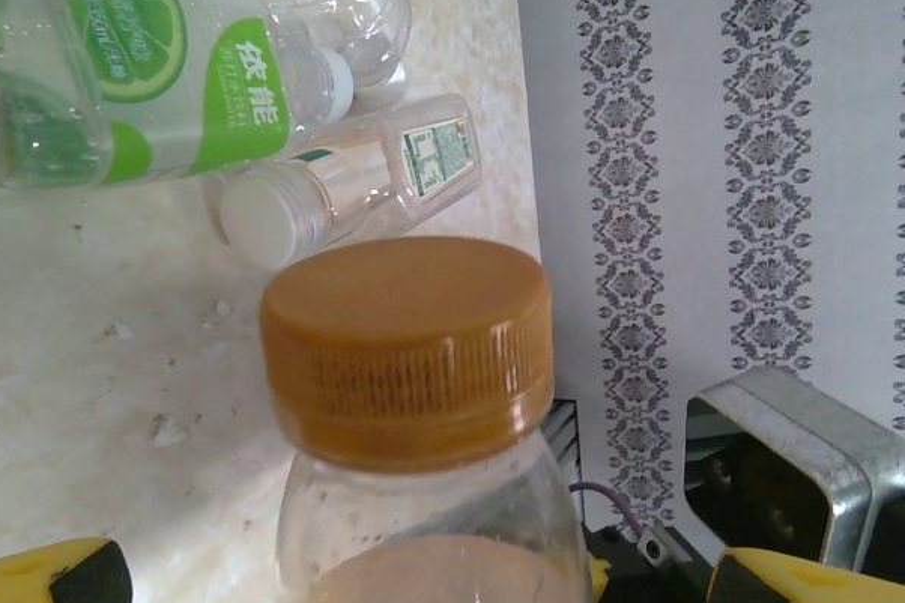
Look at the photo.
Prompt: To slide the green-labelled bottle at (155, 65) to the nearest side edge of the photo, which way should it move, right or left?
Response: Left

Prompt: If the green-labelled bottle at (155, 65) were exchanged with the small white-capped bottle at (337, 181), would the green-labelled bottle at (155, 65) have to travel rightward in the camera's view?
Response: Yes

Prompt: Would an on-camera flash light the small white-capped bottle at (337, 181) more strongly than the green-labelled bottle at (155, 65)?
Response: No

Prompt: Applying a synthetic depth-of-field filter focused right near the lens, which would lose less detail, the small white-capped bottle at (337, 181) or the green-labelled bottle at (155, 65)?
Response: The green-labelled bottle

